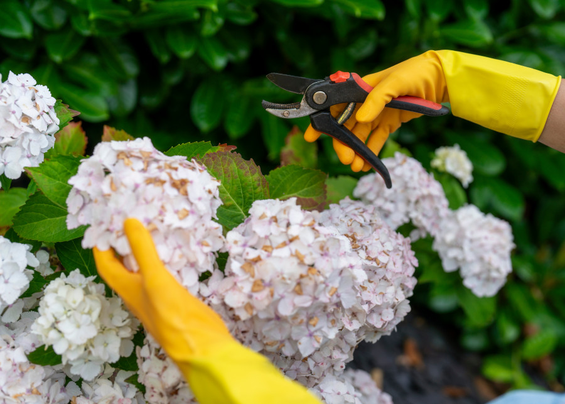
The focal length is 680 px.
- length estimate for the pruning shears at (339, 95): 0.21 m.
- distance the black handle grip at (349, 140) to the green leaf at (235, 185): 0.16 m.
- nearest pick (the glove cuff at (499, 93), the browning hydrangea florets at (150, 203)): The browning hydrangea florets.
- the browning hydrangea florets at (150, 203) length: 0.15 m.
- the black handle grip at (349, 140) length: 0.12 m.
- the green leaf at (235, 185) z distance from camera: 0.71 m.
